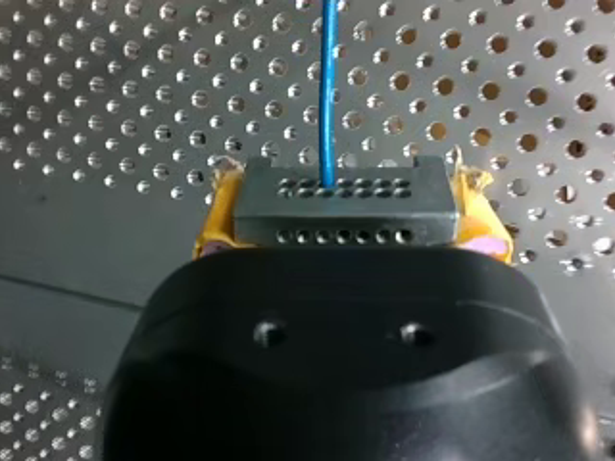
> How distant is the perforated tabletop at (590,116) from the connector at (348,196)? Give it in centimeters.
16.8 centimeters
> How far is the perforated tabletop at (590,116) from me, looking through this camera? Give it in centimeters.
24.4 centimeters
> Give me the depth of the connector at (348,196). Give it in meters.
0.126 meters
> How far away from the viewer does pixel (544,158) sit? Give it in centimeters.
25.2 centimeters
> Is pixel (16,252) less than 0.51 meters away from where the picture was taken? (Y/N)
Y
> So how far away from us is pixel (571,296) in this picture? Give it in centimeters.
25.8 centimeters
